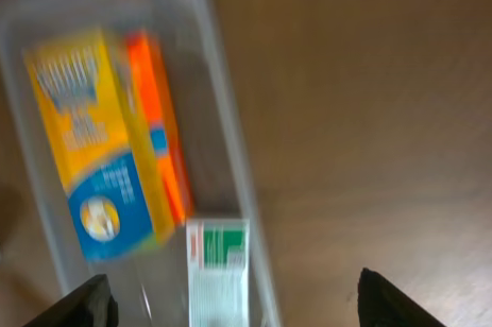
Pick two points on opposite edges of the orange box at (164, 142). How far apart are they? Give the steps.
Physical size ~ 15.0 cm
Edge pixels: (139, 34), (183, 221)
Size in the image = sqrt((183 - 139)**2 + (221 - 34)**2) = 192 px
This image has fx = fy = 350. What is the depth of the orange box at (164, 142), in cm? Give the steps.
Distance from the camera = focal length * physical size / size in the image = 350 * 15.0 / 192 = 27.3 cm
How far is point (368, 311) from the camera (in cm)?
8.5
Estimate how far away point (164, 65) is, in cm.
30.3
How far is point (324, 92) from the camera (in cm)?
29.1
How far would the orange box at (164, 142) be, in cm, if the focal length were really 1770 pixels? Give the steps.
Distance from the camera = focal length * physical size / size in the image = 1770 * 15.0 / 192 = 138.3 cm
